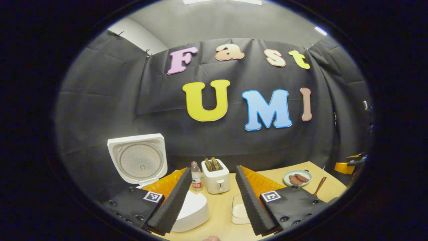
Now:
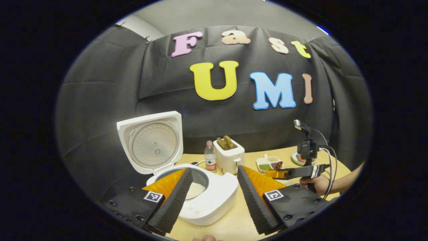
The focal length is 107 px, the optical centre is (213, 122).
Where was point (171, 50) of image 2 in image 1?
[167, 67]
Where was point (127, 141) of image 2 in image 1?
[116, 156]
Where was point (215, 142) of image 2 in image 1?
[203, 162]
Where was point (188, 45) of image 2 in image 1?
[183, 62]
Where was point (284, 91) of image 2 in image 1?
[278, 110]
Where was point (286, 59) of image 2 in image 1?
[282, 72]
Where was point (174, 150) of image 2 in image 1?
[158, 167]
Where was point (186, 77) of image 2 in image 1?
[179, 97]
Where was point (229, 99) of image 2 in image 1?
[220, 120]
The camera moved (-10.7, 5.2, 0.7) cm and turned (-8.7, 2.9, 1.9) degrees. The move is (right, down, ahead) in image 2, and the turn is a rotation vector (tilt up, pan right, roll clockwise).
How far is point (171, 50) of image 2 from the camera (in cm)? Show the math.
Same point in image 1: (167, 67)
Lens distortion: too large to triangulate
Depth ≈ 67.5 cm
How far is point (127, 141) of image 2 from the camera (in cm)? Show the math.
Same point in image 1: (116, 156)
Lens distortion: too large to triangulate
Depth ≈ 24.7 cm
